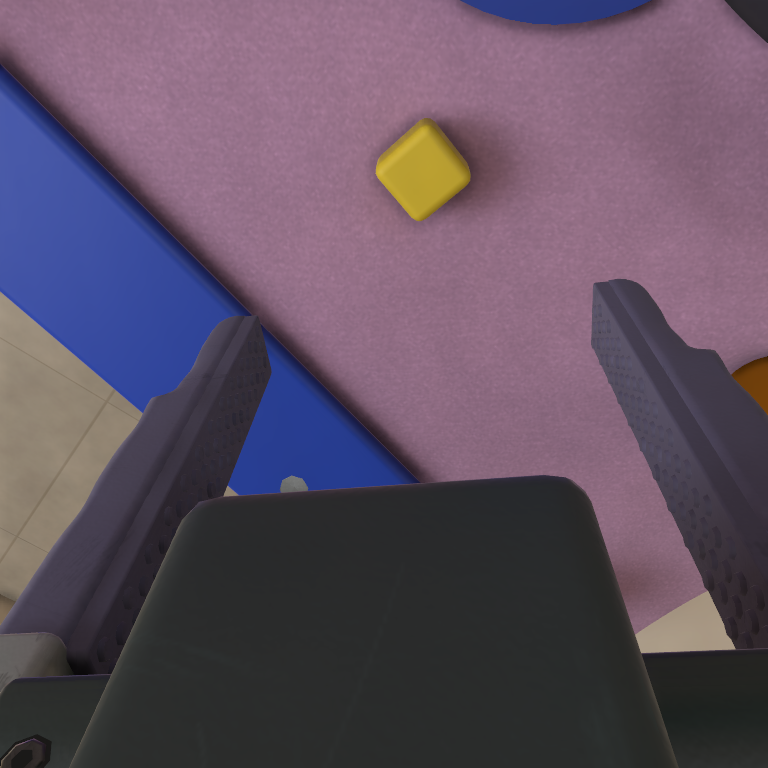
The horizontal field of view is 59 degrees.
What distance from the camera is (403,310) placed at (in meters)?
0.37

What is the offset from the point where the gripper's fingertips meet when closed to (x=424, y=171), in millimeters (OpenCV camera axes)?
(8, -82, 136)

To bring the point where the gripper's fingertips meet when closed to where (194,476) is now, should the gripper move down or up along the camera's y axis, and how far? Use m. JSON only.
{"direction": "down", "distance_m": 0.030}

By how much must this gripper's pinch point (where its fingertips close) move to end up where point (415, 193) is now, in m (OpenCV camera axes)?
(0.004, -0.074, 0.141)

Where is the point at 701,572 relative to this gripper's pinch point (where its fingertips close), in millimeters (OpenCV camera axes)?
(37, 42, -67)

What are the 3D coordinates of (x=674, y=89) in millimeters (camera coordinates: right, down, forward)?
(132, -134, 305)

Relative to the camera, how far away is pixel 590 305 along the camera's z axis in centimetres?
36.0

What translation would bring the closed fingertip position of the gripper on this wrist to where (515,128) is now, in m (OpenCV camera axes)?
(0.052, -0.107, 0.149)

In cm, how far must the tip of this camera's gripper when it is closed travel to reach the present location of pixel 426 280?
19.5

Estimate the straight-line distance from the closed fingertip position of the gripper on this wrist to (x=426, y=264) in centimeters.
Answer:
19.2

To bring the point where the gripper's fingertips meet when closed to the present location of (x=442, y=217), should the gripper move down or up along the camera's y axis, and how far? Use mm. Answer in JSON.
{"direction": "up", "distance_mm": 71}

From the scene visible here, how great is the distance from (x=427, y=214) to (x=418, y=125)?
0.129 ft

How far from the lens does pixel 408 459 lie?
16.45 inches

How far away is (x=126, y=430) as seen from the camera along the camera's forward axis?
130.9 cm

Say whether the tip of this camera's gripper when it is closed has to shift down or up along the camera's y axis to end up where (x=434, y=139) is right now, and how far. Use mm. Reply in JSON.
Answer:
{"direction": "up", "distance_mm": 94}

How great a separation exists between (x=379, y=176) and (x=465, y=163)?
41mm

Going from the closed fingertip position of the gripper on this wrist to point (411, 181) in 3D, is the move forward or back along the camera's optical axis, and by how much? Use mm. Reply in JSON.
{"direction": "forward", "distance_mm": 138}

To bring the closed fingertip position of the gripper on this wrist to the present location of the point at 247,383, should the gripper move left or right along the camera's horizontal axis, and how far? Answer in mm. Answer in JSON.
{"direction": "left", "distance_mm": 41}

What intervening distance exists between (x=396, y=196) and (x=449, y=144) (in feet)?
0.11

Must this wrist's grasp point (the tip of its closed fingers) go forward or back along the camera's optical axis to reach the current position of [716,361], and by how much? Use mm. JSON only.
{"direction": "back", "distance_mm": 47}
